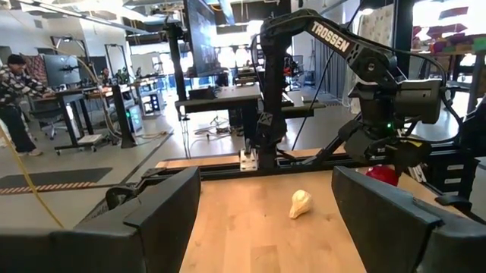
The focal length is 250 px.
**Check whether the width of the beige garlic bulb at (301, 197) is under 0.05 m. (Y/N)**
Y

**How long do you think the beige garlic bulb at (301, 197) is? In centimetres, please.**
~5.4 cm

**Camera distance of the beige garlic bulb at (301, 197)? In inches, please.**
~20.4 in

